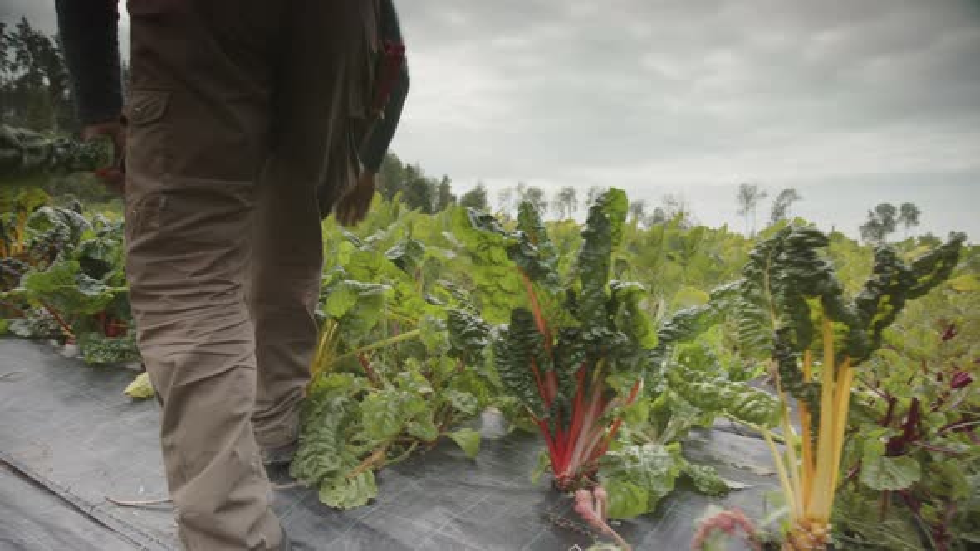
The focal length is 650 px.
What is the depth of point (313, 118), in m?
1.053
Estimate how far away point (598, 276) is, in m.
1.071
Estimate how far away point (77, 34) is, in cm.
94.7
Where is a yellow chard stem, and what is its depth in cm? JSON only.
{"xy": [824, 435], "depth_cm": 90.4}
